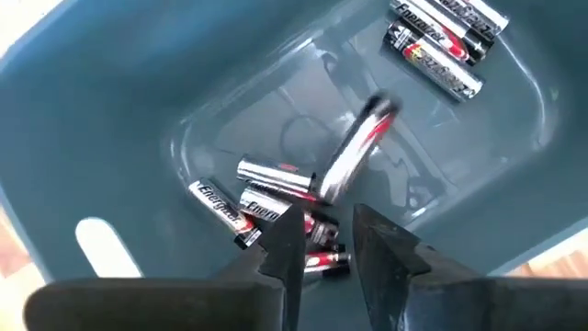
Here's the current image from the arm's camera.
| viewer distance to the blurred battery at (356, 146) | 13.3 centimeters |
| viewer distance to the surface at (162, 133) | 15.2 centimeters |
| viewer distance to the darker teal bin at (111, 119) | 12.1 centimeters |
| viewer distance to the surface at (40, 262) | 8.7 centimeters |
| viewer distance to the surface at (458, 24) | 13.1 centimeters |
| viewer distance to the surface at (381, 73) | 14.6 centimeters |
